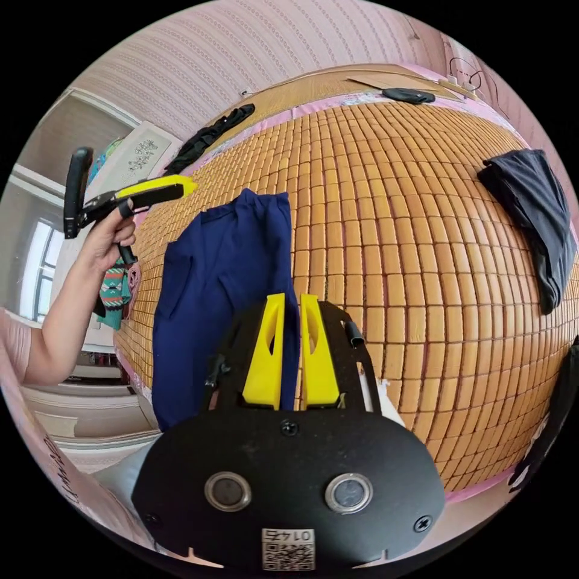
**Question:** Depth of the dark blue short sleeve @ (223, 289) from the viewer, in centimetres? Answer in JSON.
**Answer:** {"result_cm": 28.2}

**Question:** Checking: how far is pixel (400, 225) from my camera right now, in centimetres? Answer in JSON.
**Answer:** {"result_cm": 17.8}

**Question:** What distance separates pixel (389, 186) from the camera, in centimetres? Answer in JSON.
**Answer:** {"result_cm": 19.1}

**Question:** what is distance of pixel (336, 201) to the camera
[centimetres] Answer in JSON.
**Answer:** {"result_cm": 22.3}

**Question:** What is the depth value of pixel (435, 243), in centimetres? Answer in JSON.
**Answer:** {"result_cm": 15.5}

